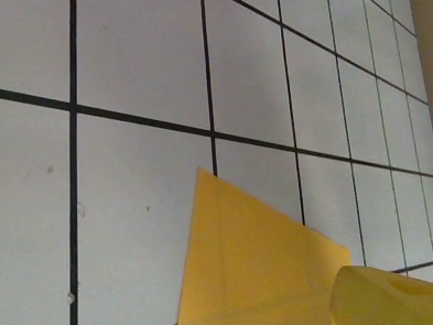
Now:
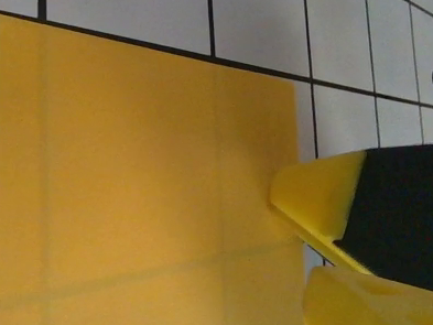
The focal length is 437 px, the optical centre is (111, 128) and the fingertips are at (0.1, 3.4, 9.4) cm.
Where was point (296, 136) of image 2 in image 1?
[285, 200]
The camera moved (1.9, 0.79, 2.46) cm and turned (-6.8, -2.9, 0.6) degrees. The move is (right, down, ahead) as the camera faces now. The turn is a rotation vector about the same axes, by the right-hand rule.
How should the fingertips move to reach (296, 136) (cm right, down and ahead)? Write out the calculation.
Match in image 1: (285, 200)
Lens distortion: small
With the camera's turn undone = (285, 200) rotated by (6.8, 2.9, -0.6) degrees = (309, 147)
Parallax in x = 309 - 296 = 13 px
Pixels from centre = 309 - 111 = 198 px
Depth = (focal length * move right - pixels from centre * move ahead) / parallax = (437 * 1.9 - 198 * 2.46) / 13 = (830.3 - 487.08) / 13 = 343.22 / 13 = 26.4 cm
Right of the camera = (x - centre x) * depth / focal length = (296 - 111) * 26.4 / 437 = 11.2 cm
Down from the camera = (y - centre y) * depth / focal length = (136 - 128) * 26.4 / 437 = 0.5 cm
From the fingertips = (right, down, depth) - fingertips = (11.2, 0.5, 26.4) - (0.1, 3.4, 9.4) = (11.1, -2.9, 17.0) cm
Between the fingers? no
